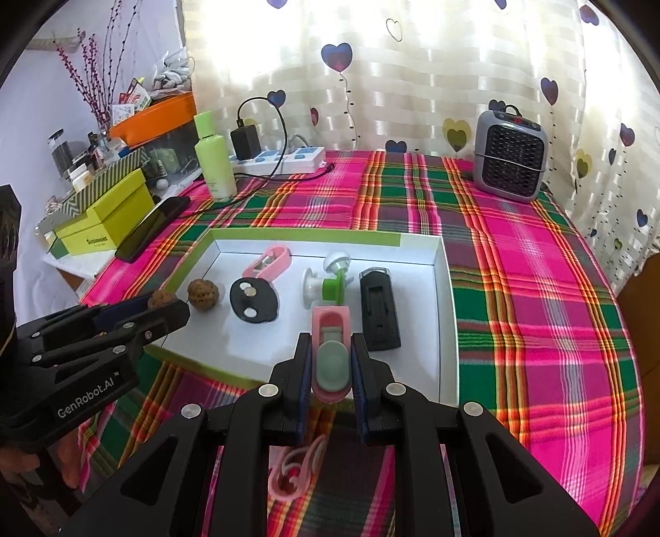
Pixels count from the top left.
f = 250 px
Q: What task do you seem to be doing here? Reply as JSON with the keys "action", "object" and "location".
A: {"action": "grasping or placing", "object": "pink and green gadget", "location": "shallow white tray on the table"}
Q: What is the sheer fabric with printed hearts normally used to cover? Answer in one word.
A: Window
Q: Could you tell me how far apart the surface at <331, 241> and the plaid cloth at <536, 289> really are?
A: Roughly 215 mm.
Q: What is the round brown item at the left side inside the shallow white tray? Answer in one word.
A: Walnut
